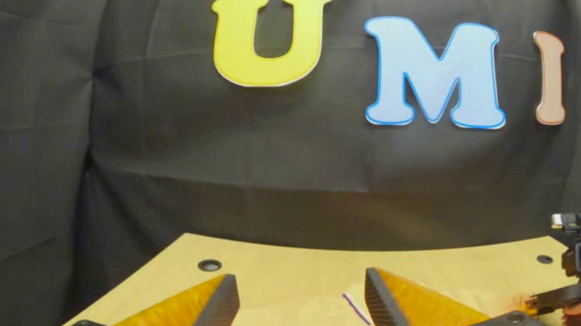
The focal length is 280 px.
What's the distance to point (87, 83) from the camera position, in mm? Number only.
779
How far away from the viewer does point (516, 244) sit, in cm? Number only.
59.9
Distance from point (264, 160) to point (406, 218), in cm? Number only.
41.7
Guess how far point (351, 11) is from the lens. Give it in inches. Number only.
24.7
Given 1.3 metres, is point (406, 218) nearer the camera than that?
Yes
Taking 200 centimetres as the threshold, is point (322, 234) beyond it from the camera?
No
